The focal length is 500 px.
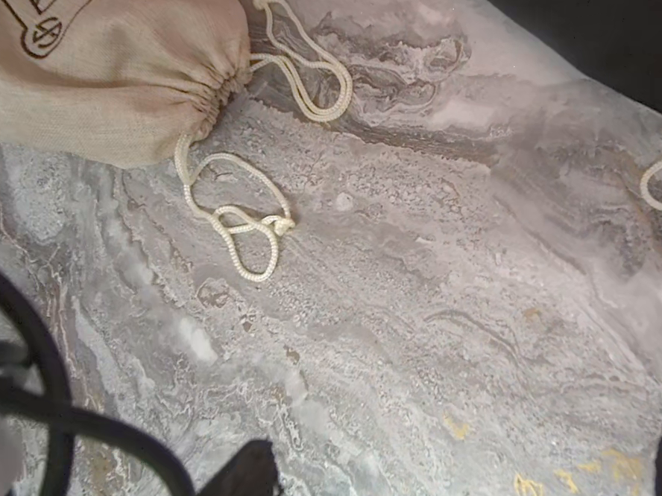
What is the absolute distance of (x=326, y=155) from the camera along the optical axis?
30.2cm

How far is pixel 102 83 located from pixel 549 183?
0.815 feet

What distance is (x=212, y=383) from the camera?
31.9 centimetres

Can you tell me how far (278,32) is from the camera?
330 millimetres

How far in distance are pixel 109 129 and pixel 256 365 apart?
142 millimetres

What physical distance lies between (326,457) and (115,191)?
214 millimetres

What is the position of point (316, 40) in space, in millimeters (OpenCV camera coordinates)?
(-8, -122, 315)

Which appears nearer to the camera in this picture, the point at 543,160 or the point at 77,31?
the point at 543,160

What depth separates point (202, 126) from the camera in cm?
31.9

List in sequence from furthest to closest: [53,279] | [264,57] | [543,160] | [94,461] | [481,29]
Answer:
[53,279]
[94,461]
[264,57]
[481,29]
[543,160]

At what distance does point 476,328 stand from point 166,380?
0.186m

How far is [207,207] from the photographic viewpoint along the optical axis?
0.337 meters

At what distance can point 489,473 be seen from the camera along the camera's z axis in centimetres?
24.0

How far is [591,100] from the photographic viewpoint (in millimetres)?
231

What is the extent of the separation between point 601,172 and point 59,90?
0.281 m

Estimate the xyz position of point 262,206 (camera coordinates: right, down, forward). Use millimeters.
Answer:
(-37, -25, 318)

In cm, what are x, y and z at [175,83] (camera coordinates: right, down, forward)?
(-8.4, -8.8, 30.5)

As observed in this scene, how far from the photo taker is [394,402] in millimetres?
266

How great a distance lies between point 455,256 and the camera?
258 mm

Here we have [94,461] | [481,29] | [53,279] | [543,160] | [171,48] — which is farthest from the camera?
[53,279]

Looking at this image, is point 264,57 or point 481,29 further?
point 264,57

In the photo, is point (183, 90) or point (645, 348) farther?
point (183, 90)

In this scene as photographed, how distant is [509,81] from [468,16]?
47mm
